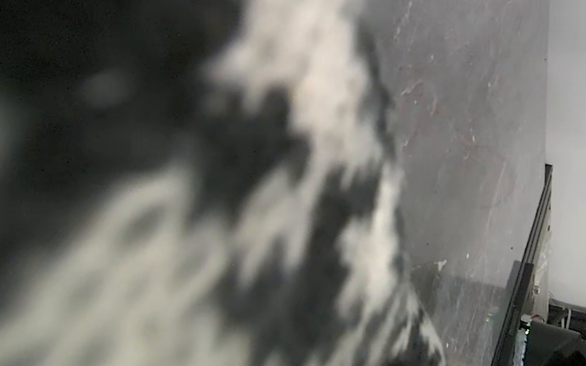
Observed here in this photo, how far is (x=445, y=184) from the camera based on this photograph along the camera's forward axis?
23.0 cm

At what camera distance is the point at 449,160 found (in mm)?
229

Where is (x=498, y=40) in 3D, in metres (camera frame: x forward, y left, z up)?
(0.284, -0.152, 0.099)

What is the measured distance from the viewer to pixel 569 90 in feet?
1.773

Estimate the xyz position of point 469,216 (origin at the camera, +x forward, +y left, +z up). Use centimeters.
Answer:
(27.6, -12.2, -2.2)

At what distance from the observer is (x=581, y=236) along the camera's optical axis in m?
0.638

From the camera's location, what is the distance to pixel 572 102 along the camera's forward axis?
545 mm

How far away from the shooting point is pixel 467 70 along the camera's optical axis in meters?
0.236

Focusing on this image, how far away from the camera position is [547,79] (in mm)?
551

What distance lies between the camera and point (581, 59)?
51.1 centimetres

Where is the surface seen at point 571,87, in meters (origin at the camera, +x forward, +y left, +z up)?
(0.537, -0.398, 0.128)

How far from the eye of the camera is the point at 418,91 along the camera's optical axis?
0.602ft
